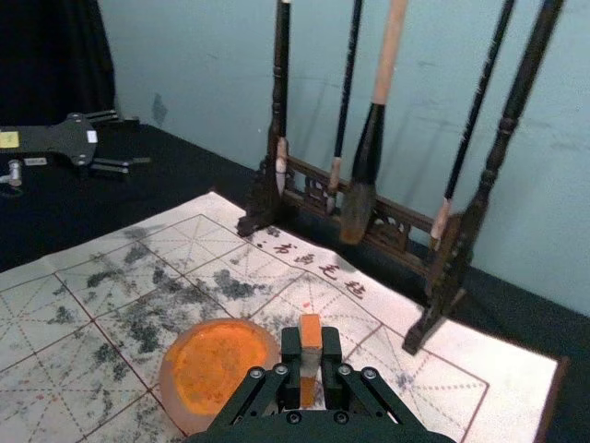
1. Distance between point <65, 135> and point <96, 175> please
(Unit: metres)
0.058 metres
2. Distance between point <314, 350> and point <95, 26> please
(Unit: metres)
0.993 metres
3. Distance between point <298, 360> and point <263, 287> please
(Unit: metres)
0.259 metres
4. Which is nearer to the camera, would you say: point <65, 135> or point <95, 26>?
Point <65, 135>
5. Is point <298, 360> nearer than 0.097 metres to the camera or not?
No
